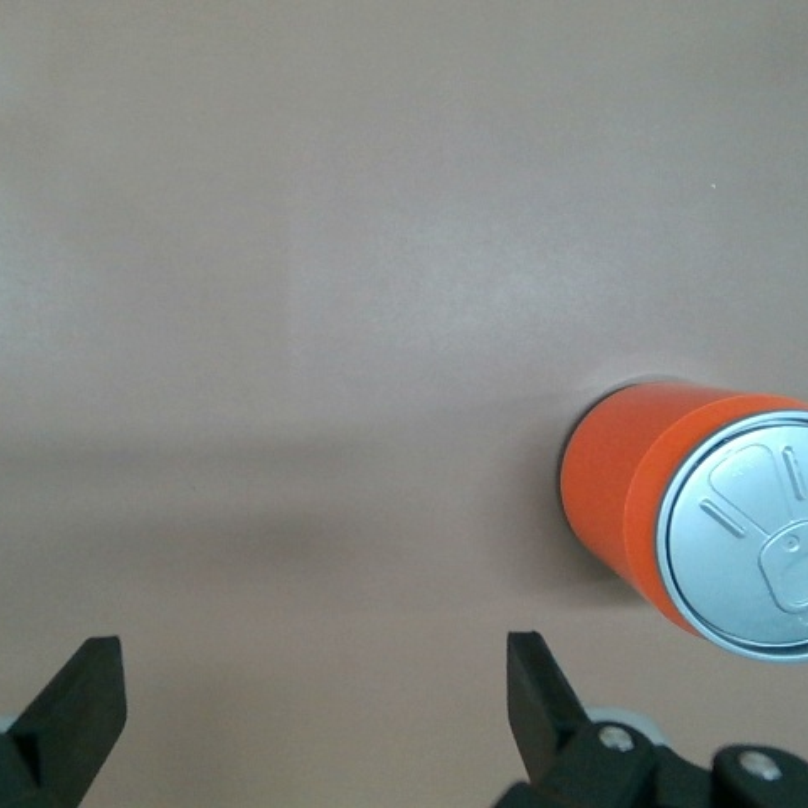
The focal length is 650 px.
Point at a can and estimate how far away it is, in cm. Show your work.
Position in the image: (738, 505)
Edges: (713, 641), (746, 392)
Span in the image = sqrt((746 - 713)^2 + (641 - 392)^2) = 251 px
Real span ≈ 16.8 cm
Depth = focal length * real span / span in the image = 650 * 16.8 / 251 = 43.5 cm
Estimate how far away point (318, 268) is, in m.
0.611
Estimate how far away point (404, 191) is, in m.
0.601
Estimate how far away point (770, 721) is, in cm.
63.6
